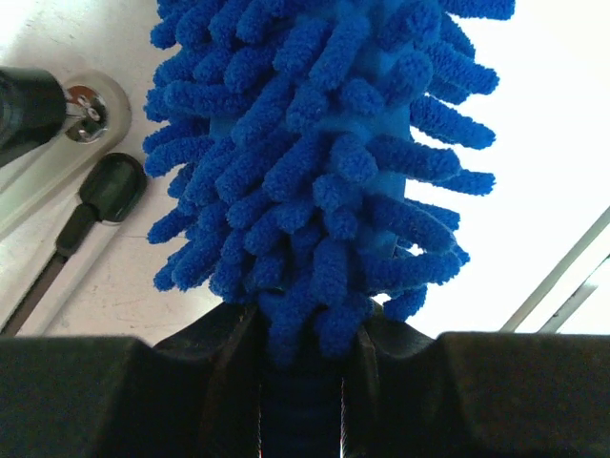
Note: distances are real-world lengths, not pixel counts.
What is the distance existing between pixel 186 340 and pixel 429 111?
0.256ft

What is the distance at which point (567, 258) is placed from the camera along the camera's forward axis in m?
0.186

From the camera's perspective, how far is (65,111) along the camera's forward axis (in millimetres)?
156

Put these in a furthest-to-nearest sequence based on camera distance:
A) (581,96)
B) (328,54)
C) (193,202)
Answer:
(581,96) → (193,202) → (328,54)

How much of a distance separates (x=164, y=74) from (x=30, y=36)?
0.478 feet

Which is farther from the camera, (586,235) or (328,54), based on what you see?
(586,235)

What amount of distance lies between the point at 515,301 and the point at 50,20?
27.6cm

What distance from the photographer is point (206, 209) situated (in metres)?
0.097

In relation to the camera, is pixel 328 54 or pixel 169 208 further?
pixel 169 208

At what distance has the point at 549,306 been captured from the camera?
192 mm

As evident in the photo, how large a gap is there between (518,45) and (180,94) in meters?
0.155

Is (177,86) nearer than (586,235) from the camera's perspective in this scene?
Yes

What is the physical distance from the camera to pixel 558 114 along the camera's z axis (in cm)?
17.2

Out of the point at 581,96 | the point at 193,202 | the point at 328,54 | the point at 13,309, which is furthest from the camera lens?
the point at 13,309

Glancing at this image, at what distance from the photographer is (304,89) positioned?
0.276 ft

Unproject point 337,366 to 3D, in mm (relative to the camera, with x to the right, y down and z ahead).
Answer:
(8, 35, 96)

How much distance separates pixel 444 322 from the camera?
19.9 centimetres

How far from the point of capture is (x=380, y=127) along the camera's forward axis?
0.088 m

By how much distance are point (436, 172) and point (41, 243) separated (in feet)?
0.733

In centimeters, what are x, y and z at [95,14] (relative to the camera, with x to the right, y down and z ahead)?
(-10.4, -10.6, 18.4)

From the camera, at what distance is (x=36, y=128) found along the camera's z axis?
14.9 centimetres

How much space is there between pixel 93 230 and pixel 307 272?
0.151m

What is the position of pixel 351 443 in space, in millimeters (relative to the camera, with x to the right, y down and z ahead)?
(11, 50, 86)
